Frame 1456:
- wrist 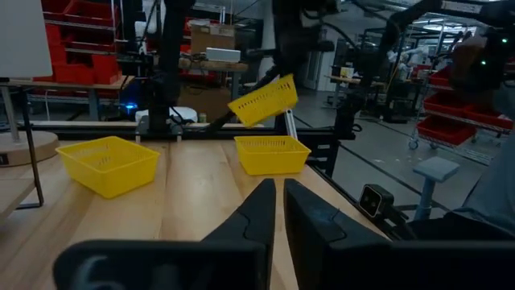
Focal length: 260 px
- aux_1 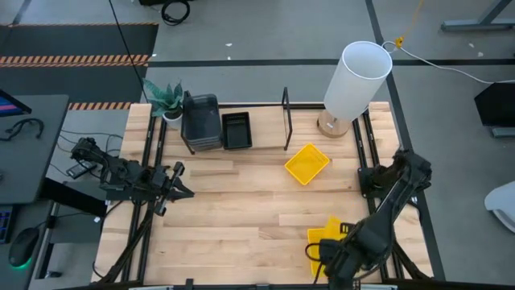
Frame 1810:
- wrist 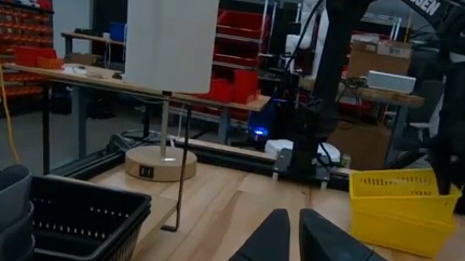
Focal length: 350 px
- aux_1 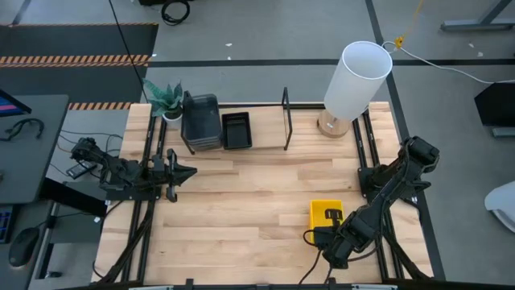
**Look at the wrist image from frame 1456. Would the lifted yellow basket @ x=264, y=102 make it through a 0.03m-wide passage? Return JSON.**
{"value": false}

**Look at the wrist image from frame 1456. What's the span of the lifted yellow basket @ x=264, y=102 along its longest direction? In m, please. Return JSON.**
{"value_m": 0.150}

